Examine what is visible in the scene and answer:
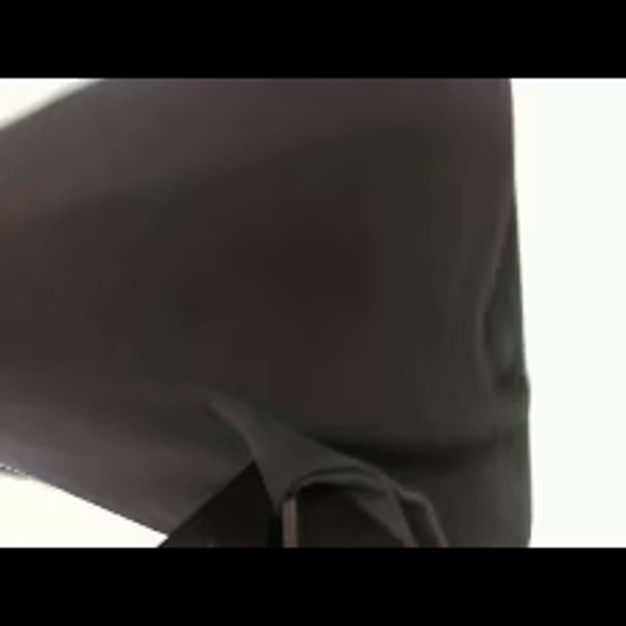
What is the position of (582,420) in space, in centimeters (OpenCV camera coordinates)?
(10.0, 2.3, 20.7)

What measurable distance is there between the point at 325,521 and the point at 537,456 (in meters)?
0.11

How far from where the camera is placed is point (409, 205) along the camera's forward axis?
18.6cm

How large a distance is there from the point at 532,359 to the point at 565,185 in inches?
2.19

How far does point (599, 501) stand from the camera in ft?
0.70

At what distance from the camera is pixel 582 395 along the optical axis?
0.20 meters

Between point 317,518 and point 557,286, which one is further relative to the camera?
point 557,286

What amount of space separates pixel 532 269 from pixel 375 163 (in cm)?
6.1

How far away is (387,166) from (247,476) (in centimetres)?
9.7

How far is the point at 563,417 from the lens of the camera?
0.21m

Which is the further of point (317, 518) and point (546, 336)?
point (546, 336)

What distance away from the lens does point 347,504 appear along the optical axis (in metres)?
0.15

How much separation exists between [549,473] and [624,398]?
38mm

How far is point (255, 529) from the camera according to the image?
0.14 meters

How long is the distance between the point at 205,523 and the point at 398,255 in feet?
0.32

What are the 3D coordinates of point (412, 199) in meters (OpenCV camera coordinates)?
(0.041, -0.043, 0.185)

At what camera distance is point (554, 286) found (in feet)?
0.65

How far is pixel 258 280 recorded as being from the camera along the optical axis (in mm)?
198

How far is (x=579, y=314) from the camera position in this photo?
0.646 feet

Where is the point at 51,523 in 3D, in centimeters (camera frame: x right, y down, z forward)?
(-14.7, 11.8, 42.9)
